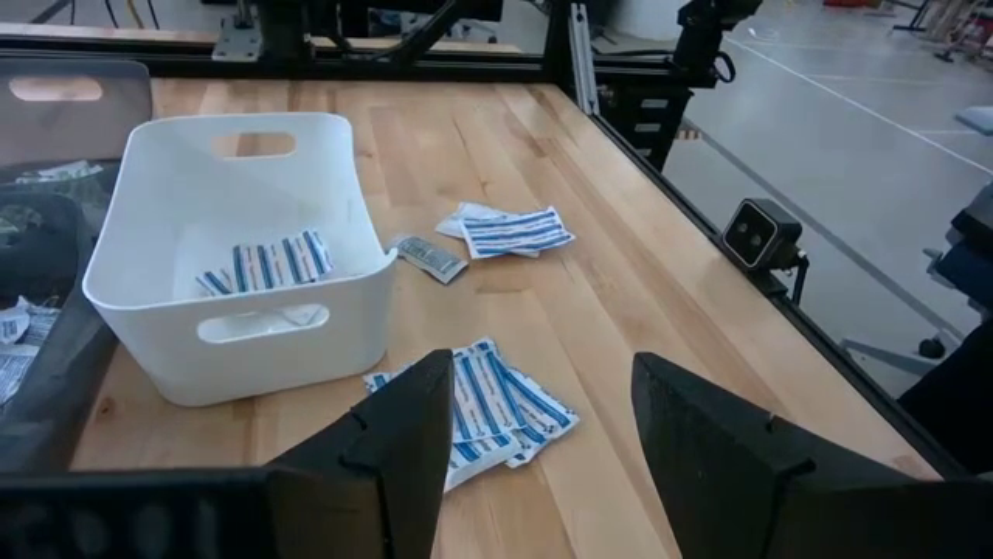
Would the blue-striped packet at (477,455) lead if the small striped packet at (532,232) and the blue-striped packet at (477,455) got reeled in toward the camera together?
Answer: yes
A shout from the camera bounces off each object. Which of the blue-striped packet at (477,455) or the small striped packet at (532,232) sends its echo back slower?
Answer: the small striped packet
